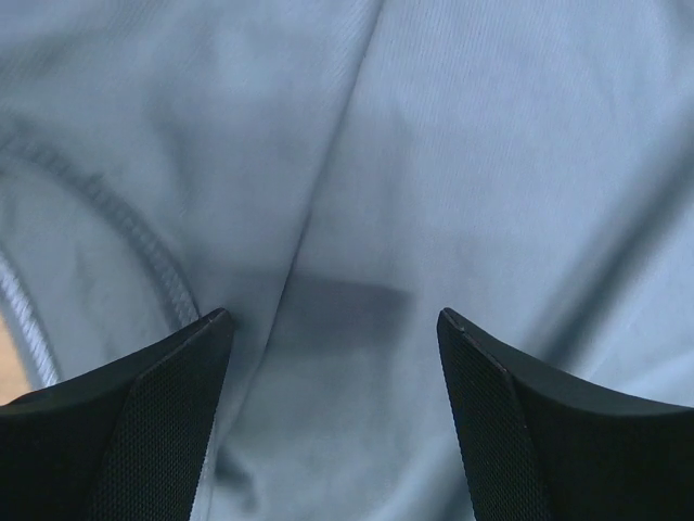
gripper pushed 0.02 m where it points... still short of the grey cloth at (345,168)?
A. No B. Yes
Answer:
B
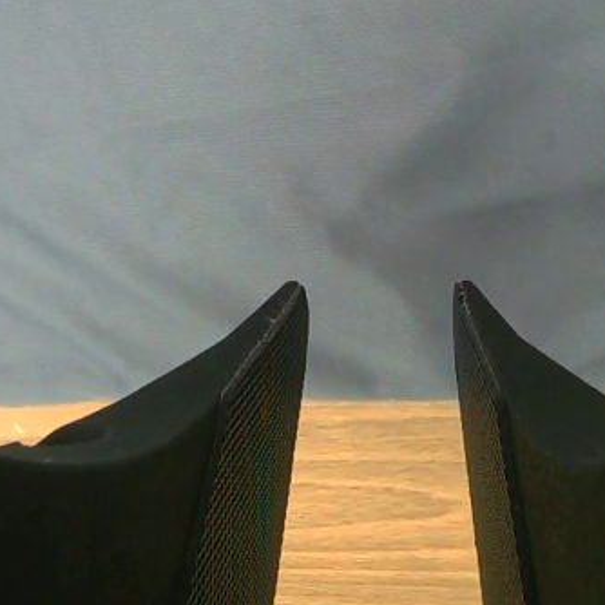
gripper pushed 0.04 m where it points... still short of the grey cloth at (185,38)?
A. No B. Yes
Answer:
B
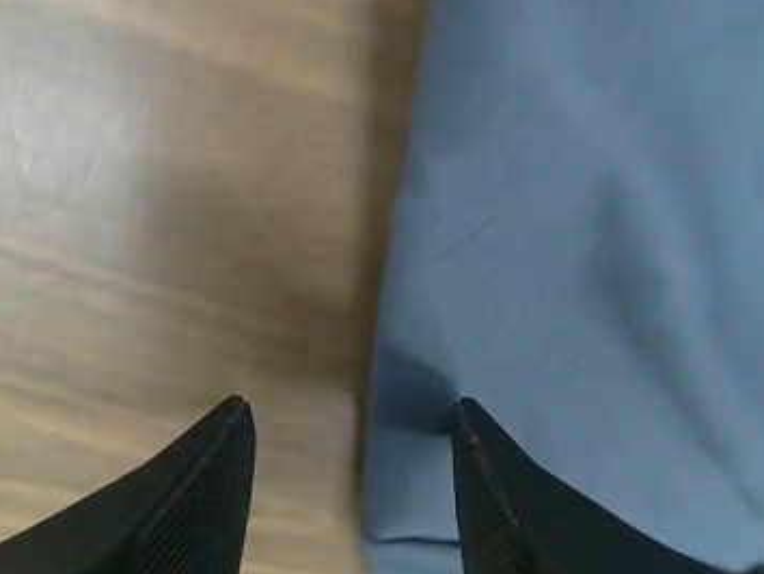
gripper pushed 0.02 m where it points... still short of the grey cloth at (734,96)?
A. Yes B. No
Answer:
A
